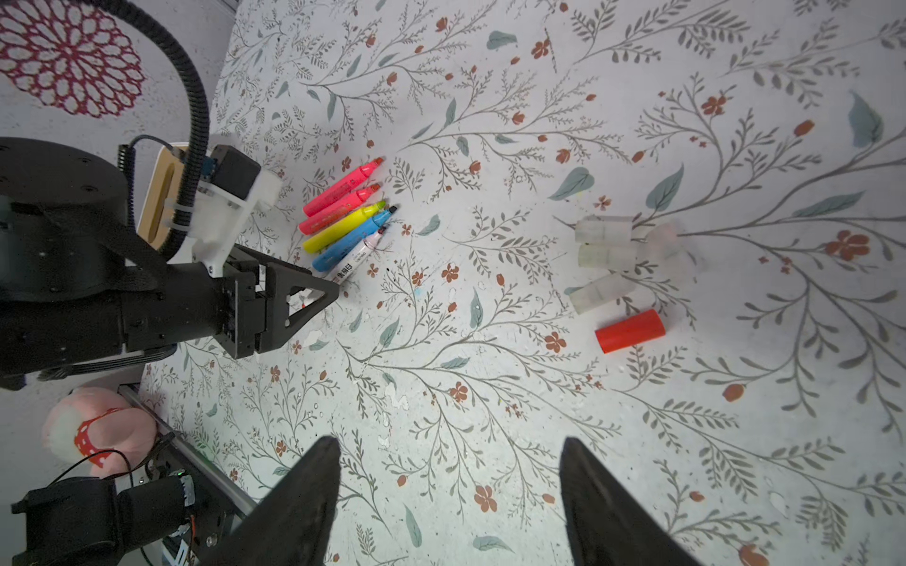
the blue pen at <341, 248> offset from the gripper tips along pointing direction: 0.26 meters
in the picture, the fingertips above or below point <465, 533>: above
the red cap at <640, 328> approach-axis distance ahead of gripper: 0.10 meters
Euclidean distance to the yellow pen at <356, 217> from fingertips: 0.28 meters
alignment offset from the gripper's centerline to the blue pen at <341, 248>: left: 0.11 meters, down: 0.04 meters
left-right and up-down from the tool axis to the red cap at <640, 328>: right: 0.12 meters, down: 0.03 meters
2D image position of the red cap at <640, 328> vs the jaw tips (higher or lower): higher
